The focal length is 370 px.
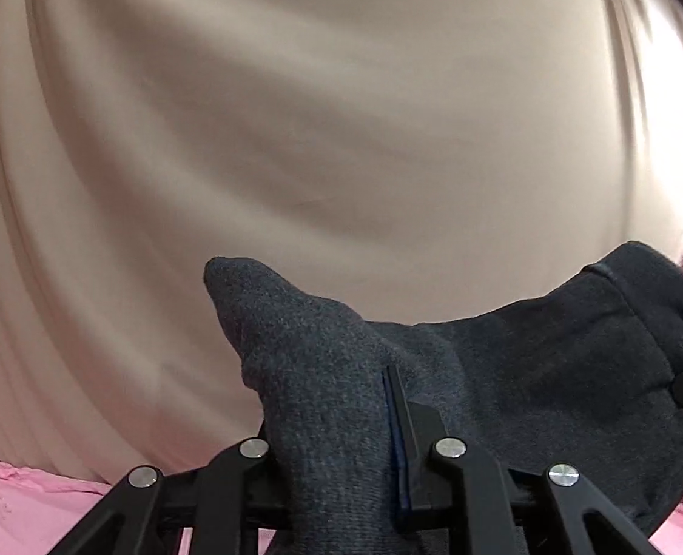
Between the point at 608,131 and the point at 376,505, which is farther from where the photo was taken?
the point at 608,131

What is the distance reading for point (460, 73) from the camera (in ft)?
1.261

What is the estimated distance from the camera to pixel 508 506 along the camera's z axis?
5.6cm

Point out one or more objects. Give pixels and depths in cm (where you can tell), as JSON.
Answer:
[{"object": "dark gray pants", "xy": [537, 370]}, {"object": "tan curtain", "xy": [325, 97], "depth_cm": 35.1}]

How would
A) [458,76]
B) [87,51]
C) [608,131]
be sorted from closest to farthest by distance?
1. [87,51]
2. [458,76]
3. [608,131]

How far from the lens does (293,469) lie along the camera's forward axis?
0.074 metres

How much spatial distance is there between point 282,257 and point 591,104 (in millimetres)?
504

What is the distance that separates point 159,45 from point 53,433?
1.606 feet

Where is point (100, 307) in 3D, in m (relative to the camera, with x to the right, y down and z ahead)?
(-0.254, 0.030, 0.334)

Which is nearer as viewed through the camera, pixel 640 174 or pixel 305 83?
pixel 305 83

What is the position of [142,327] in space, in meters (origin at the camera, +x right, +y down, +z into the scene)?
(-0.208, 0.052, 0.349)

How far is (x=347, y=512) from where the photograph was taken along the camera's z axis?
0.219ft

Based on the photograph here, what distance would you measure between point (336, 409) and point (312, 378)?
10mm

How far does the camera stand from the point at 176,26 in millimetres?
299

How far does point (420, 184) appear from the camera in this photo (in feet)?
1.293

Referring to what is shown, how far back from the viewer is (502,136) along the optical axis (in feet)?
1.339

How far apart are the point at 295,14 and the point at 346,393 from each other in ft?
1.313

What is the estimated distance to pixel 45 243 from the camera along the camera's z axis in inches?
12.22
